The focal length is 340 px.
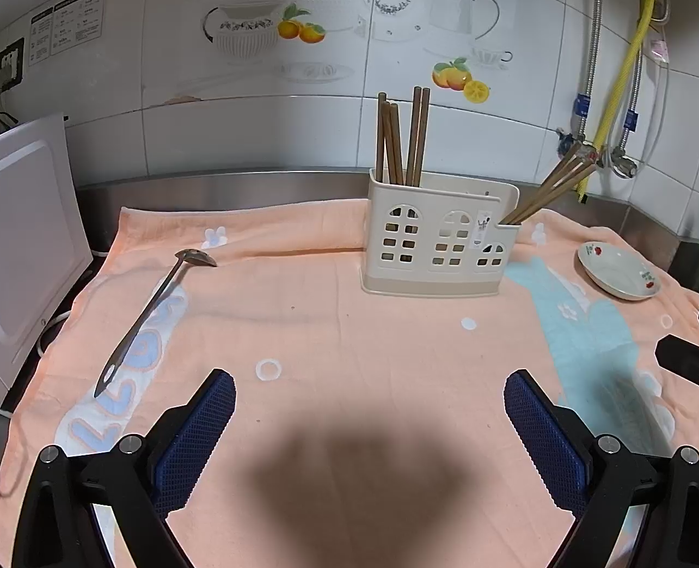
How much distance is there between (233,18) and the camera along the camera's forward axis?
0.325m

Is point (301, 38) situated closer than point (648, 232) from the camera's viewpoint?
Yes

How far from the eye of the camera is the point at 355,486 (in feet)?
0.715

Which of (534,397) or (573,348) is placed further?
(573,348)

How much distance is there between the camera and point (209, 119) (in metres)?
0.406

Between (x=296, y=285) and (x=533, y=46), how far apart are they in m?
0.527

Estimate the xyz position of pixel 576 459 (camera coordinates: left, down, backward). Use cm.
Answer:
(-5.3, 4.3, -5.9)

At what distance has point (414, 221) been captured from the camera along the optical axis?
362mm

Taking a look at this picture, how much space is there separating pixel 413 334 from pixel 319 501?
0.208m

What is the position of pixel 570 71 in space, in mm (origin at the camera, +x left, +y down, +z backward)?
(-379, -373, -401)

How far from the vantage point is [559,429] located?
7.0 cm

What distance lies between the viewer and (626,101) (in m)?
0.405

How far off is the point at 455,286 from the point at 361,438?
0.240 metres

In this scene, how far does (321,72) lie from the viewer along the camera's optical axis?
15.46 inches

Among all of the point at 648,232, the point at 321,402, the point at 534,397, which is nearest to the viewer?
the point at 534,397

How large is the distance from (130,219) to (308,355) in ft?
1.160

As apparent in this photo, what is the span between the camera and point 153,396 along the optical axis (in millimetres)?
260

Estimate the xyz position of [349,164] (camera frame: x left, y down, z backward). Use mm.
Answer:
(2, -178, -479)

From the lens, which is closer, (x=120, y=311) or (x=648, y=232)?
(x=120, y=311)

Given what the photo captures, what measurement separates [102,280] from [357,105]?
0.424m

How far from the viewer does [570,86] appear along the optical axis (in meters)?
0.419

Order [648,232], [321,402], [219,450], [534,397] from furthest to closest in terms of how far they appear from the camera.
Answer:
[648,232], [321,402], [219,450], [534,397]

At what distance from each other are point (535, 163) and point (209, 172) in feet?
1.778
